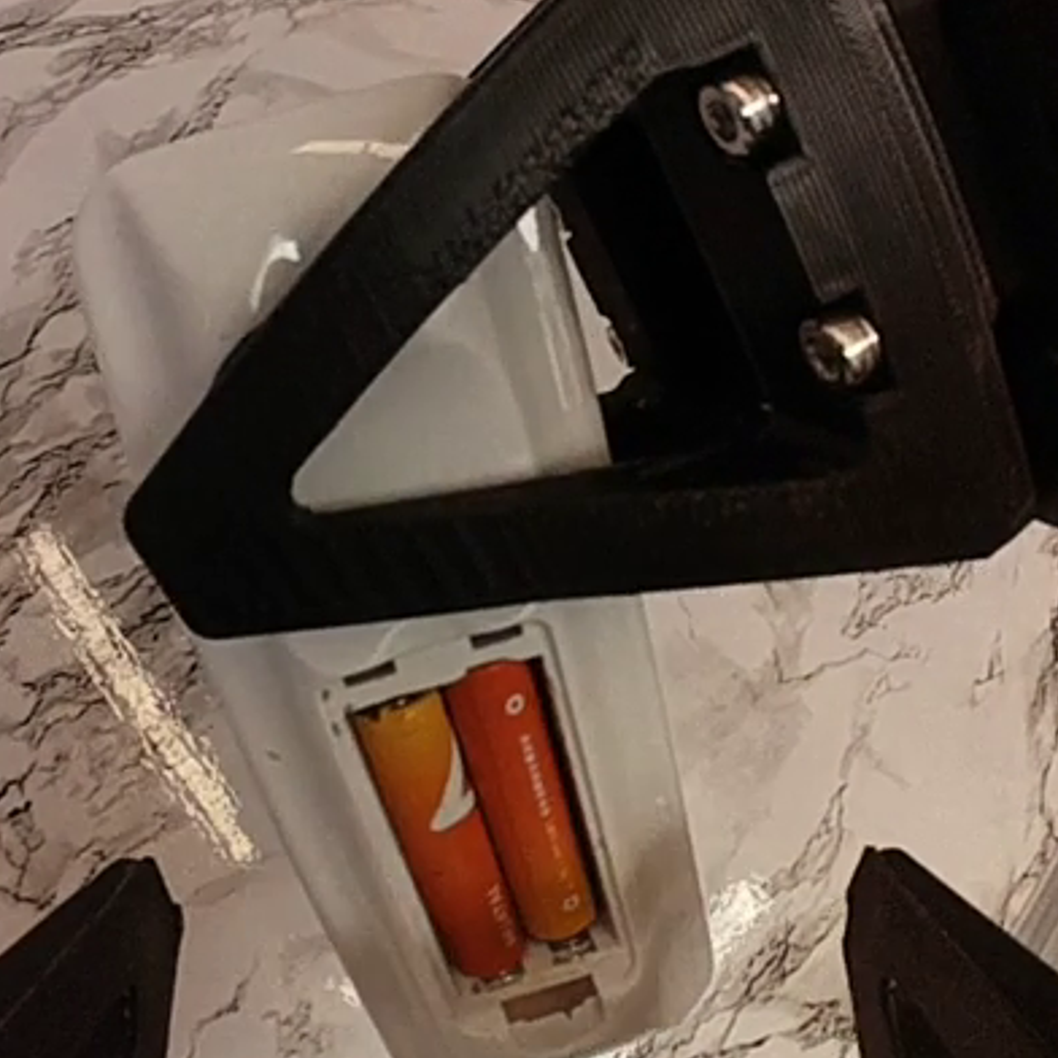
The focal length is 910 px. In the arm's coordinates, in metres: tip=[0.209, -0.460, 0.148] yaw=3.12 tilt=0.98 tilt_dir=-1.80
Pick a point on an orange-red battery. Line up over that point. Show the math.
Orange-red battery: at (497, 705)
Going straight down, the gripper lands at: (492, 917)
Error right in the picture ≈ -0.004 m
Error up in the picture ≈ 0.022 m
Picture right, in the arm's axes = (cos(yaw), sin(yaw)) = (cos(3.12), sin(3.12)) = (-1.000, 0.022)
Picture up, in the arm's axes = (-sin(yaw), cos(yaw)) = (-0.022, -1.000)
Move = error right × picture right + error up × picture up = -0.004 × (-1.000, 0.022) + 0.022 × (-0.022, -1.000) = (0.004, -0.022) m
Goal = tip + move = (0.209, -0.460) + (0.004, -0.022) = (0.213, -0.482) m
Distance to move = √(0.004² + (-0.022)²) = 0.022 m
Already lined up (within 0.02 m)? 0.022 ≥ 0.02, so no
